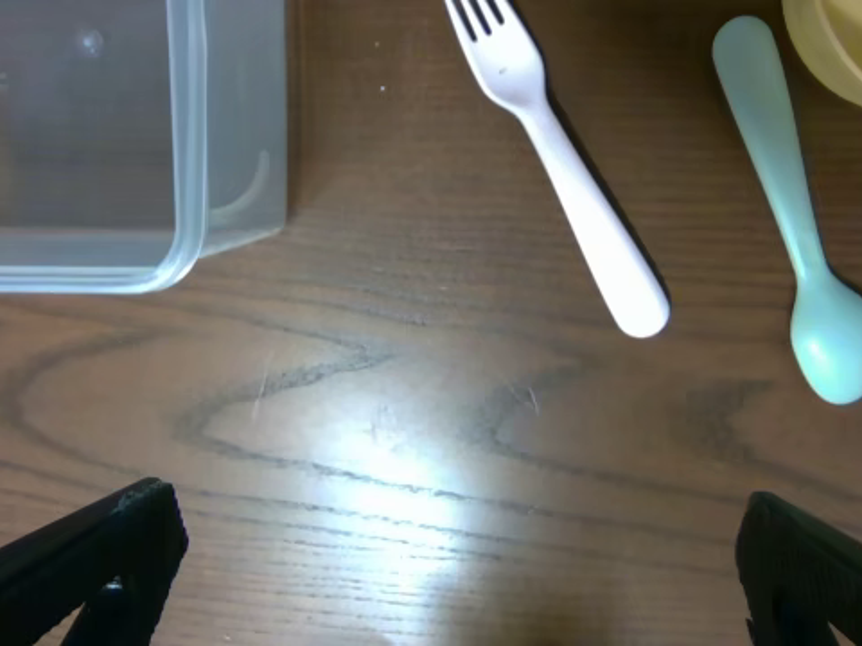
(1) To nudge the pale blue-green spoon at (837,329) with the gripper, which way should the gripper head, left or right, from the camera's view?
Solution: Right.
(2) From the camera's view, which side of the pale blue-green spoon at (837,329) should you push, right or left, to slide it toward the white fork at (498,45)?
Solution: Right.
